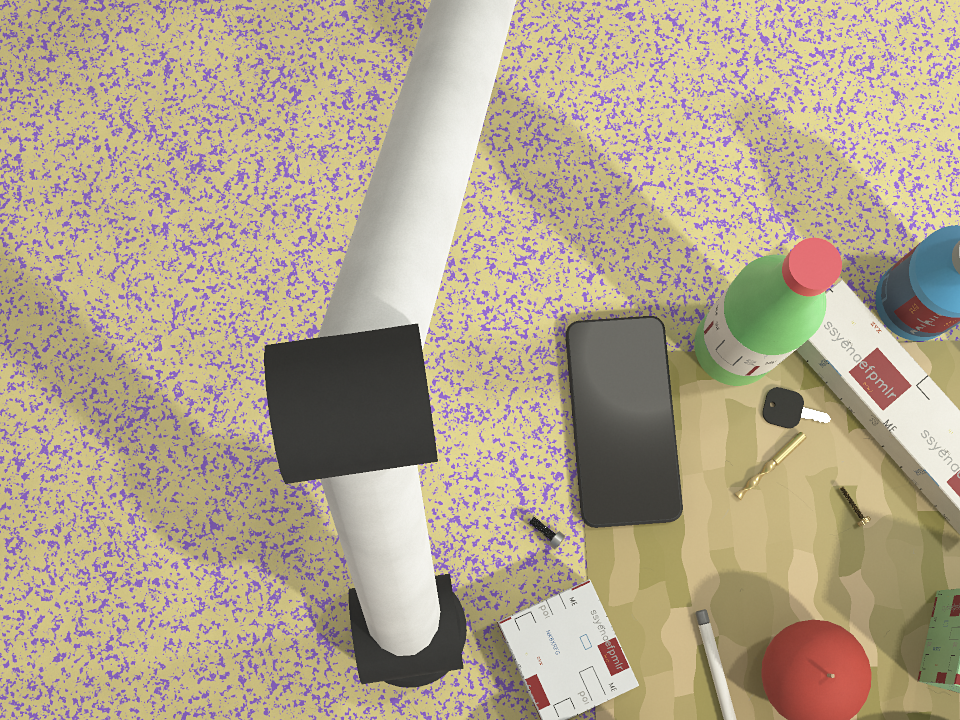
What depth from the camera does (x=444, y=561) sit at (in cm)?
101.0

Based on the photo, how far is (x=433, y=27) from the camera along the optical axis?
0.74 m

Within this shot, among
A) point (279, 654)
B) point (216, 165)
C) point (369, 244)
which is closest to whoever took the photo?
point (369, 244)

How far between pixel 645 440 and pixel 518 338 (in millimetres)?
116

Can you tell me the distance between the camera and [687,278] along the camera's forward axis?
1052 mm

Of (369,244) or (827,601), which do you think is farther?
(827,601)

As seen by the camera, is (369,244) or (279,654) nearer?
(369,244)

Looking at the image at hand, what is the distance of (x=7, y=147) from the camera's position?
1060mm

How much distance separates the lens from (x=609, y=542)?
1.01 metres

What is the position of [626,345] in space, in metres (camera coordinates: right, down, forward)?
(0.104, -0.010, 1.032)

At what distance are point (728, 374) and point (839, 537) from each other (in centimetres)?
14.0

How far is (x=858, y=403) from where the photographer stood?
1009 millimetres

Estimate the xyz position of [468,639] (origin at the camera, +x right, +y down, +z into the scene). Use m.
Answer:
(-0.008, 0.192, 1.000)

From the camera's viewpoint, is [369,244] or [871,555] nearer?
[369,244]

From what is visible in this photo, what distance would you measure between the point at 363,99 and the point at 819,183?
0.34 m

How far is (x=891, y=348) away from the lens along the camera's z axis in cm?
100.5

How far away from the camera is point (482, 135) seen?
106.9 centimetres

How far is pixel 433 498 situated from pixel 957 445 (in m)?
0.36

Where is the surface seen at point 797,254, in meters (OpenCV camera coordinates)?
(0.178, -0.059, 0.816)

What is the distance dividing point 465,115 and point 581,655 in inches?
16.59

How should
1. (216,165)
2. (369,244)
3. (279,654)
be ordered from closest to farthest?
(369,244)
(279,654)
(216,165)

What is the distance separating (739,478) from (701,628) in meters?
0.11

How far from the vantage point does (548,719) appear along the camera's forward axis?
963 millimetres
